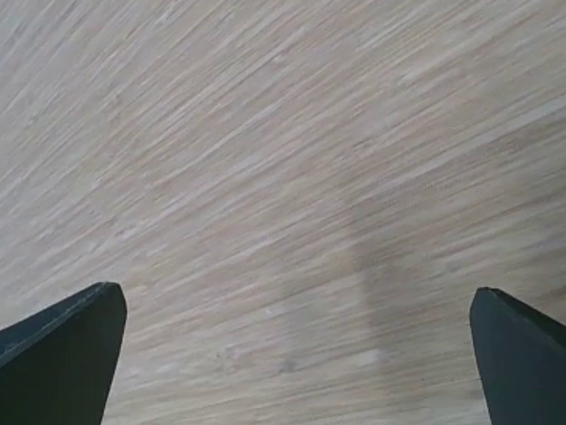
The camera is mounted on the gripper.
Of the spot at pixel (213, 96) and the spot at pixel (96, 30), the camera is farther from the spot at pixel (96, 30).
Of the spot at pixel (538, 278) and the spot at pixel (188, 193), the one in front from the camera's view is the spot at pixel (538, 278).
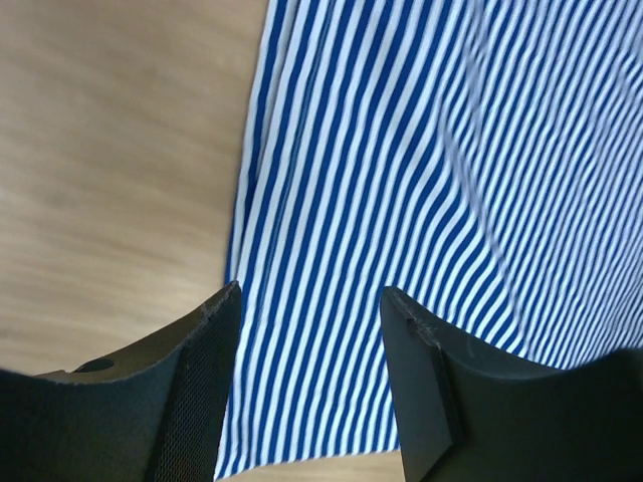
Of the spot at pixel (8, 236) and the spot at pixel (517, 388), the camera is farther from the spot at pixel (8, 236).
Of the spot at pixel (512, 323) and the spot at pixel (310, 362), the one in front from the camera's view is the spot at pixel (310, 362).
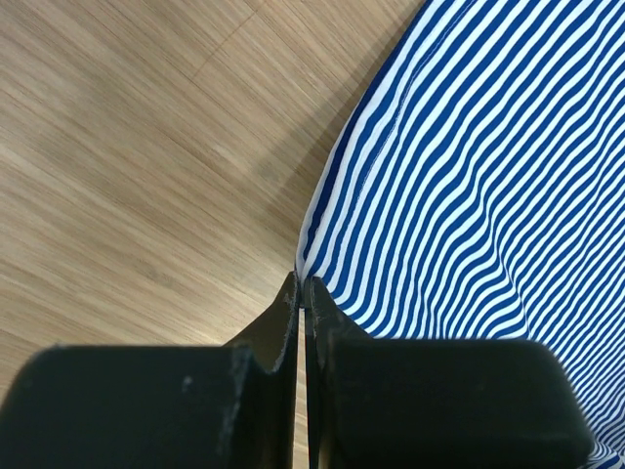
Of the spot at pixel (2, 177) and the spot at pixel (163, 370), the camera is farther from the spot at pixel (2, 177).
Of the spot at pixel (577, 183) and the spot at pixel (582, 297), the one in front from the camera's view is the spot at pixel (577, 183).
